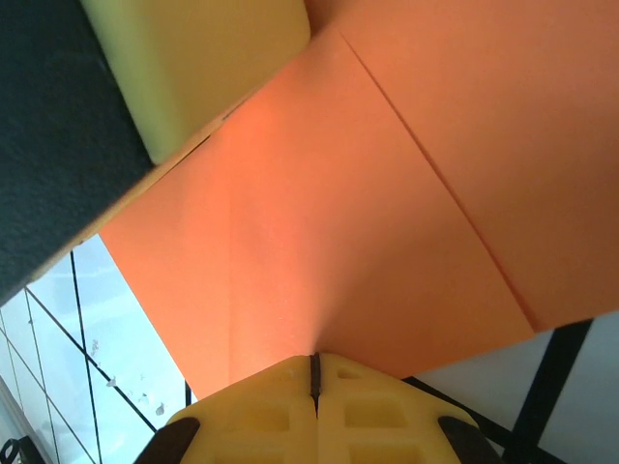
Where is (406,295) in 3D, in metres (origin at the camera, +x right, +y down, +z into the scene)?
(0.019, 0.011, 0.074)

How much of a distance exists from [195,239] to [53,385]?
26.0 centimetres

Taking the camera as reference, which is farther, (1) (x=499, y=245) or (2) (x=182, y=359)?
(2) (x=182, y=359)

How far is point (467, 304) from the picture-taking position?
0.218 ft

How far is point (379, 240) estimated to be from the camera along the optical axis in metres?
0.075

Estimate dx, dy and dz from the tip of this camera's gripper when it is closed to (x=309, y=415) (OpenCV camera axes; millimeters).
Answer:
(-2, -4, -29)

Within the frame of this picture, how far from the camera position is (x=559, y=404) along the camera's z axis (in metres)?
0.061

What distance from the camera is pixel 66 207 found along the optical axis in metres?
0.044

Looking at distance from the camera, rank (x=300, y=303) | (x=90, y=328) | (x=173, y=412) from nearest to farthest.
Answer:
(x=300, y=303), (x=173, y=412), (x=90, y=328)

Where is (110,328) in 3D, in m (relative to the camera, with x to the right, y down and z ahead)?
(-0.094, 0.044, 0.180)

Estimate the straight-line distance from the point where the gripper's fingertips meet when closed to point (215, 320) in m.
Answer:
0.041

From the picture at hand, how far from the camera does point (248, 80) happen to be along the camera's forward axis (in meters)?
0.054

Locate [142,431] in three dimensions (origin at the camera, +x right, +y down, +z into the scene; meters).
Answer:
(-0.082, 0.096, 0.186)

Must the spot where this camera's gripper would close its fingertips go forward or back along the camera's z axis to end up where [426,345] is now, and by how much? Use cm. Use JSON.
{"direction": "back", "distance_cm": 1.9}

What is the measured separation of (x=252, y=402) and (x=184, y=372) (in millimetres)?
80

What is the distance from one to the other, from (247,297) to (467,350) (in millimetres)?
59

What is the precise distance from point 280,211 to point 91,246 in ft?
0.407

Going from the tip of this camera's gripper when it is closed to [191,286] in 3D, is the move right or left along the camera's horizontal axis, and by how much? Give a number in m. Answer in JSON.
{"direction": "left", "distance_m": 0.040}

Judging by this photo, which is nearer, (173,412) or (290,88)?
(290,88)

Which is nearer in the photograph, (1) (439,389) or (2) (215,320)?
(1) (439,389)

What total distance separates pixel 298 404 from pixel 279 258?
0.036m

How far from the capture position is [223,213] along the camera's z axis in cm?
10.3

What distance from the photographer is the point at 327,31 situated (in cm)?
7.1

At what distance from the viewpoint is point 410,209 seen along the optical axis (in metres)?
0.069

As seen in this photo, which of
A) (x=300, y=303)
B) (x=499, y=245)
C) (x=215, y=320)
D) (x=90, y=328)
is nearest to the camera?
(x=499, y=245)

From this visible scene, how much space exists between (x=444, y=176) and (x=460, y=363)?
0.035 m

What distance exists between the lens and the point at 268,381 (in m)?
0.076
